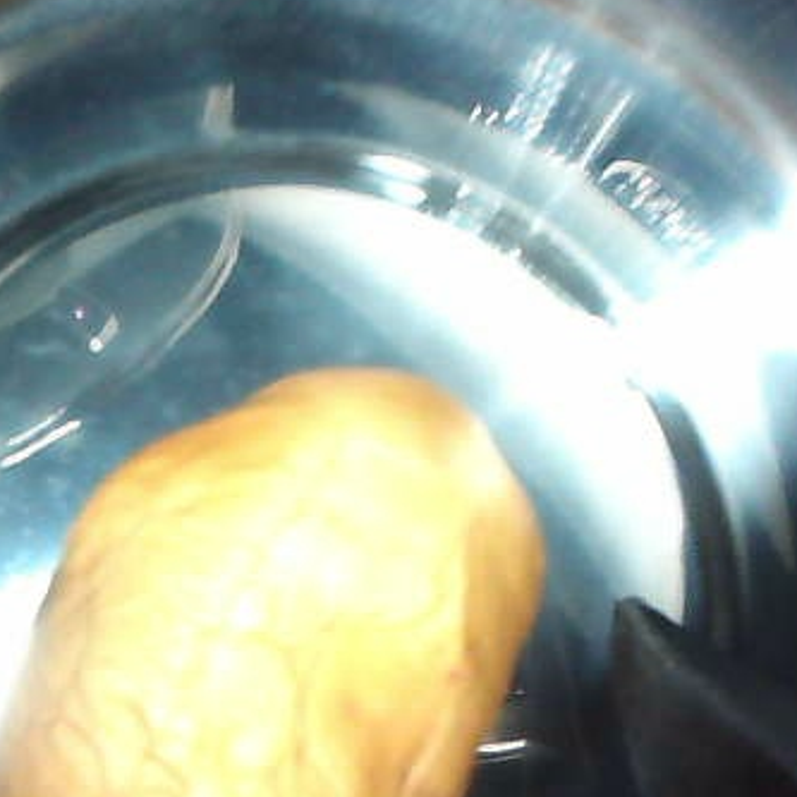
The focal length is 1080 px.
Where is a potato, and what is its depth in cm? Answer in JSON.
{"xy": [288, 616], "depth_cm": 9.5}
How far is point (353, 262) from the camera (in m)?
0.164
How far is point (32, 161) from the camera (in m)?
0.162
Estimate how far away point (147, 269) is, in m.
0.168
